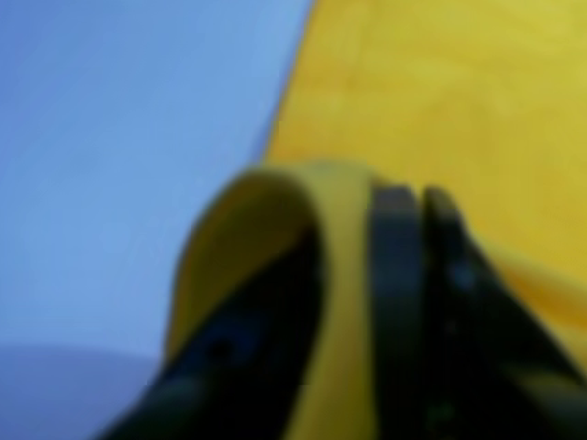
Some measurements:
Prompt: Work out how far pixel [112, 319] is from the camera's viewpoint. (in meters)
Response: 0.211 meters.

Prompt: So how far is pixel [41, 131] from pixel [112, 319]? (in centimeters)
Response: 5.9 centimeters.

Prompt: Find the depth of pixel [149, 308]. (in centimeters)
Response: 21.4 centimeters.

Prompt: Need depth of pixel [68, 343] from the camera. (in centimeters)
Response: 20.5 centimeters.

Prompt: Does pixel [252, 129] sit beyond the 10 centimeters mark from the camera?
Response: Yes.

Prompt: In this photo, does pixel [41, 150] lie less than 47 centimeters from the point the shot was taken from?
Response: Yes.

